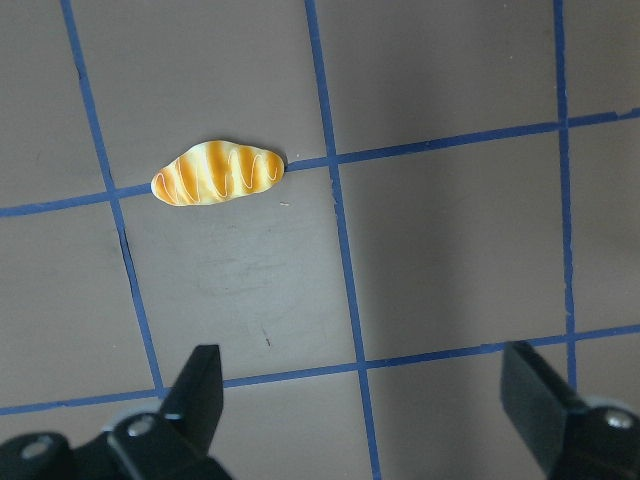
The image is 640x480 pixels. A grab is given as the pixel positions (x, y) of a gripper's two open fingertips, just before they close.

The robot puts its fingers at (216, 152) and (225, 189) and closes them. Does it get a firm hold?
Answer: No

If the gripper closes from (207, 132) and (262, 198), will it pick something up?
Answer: Yes

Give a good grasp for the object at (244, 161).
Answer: [[207, 131], [229, 209]]

